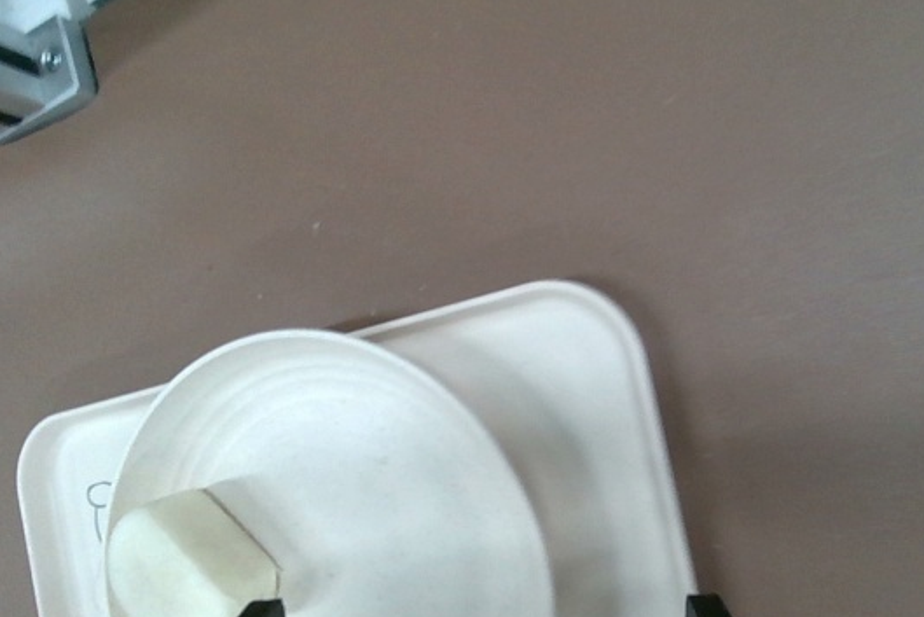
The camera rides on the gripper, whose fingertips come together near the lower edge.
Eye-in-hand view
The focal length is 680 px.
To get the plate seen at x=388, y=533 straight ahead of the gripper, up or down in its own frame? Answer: Down.
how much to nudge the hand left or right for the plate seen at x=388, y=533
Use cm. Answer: 5 centimetres left.
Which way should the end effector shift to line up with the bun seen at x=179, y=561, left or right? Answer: Left.
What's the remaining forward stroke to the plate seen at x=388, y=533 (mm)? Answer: 109 millimetres.
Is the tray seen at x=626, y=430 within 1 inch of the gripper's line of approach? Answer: Nope.
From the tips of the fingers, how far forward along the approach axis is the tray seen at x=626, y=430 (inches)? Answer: 3 inches.
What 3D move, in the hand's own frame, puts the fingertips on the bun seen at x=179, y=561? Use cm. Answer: 12 centimetres left / 3 centimetres down / 9 centimetres forward.
